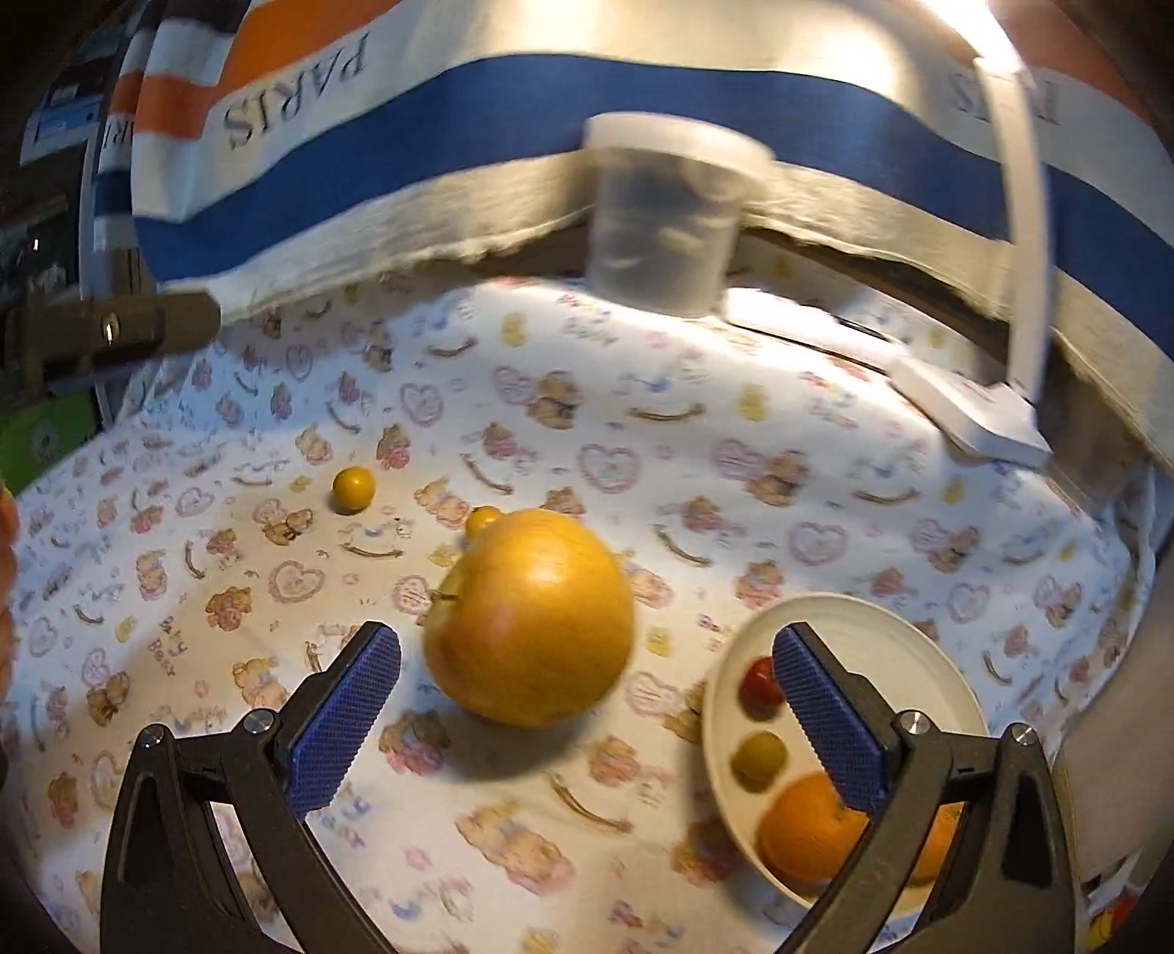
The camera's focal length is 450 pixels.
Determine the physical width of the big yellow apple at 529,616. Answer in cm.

7.5

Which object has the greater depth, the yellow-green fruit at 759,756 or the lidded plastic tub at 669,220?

lidded plastic tub

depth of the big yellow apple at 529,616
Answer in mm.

140

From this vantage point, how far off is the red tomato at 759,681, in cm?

19.2

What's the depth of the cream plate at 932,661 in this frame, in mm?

209

